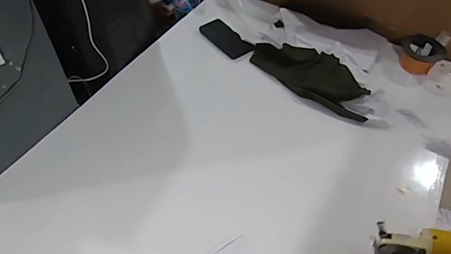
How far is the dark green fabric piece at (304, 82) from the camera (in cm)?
90.9
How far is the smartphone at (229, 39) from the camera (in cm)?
100.1
